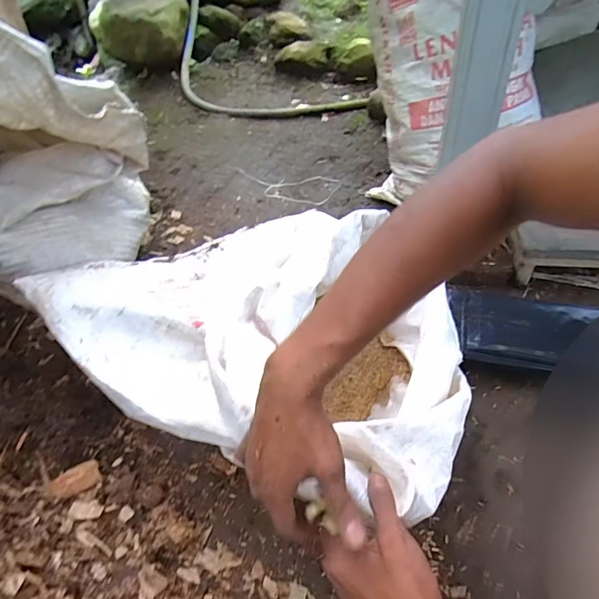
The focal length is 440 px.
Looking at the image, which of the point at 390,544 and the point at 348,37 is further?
the point at 348,37

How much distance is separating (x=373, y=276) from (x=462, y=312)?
0.439m

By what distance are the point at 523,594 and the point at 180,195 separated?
991 mm

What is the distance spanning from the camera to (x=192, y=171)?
1.158 meters

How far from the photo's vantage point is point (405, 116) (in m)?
0.894

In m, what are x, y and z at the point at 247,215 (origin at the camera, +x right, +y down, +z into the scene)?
(-0.116, -0.191, 1.022)

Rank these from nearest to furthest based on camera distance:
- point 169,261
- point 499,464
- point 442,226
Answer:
point 442,226, point 499,464, point 169,261

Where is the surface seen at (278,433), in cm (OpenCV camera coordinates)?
(-1.5, 10.0, 33.2)

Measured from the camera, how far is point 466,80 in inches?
23.81

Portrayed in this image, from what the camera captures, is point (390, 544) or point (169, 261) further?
point (169, 261)

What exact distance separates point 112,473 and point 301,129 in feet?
3.415

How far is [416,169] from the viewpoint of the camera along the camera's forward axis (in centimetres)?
94.0

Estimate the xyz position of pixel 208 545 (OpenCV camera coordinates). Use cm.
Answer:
(-10.5, 28.7, 51.8)

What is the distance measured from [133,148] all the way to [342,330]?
60.0 cm

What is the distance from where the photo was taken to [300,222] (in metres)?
0.861

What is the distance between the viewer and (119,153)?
77.1 cm

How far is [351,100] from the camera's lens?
1.402 meters

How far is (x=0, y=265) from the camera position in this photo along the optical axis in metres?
0.686

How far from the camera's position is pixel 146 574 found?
0.490 meters

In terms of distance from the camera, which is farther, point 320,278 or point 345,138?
point 345,138

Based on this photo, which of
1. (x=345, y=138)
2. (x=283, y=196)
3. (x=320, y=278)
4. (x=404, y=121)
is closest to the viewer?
(x=320, y=278)

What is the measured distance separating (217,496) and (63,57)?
6.013ft

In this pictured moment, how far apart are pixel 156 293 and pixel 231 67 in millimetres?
1197
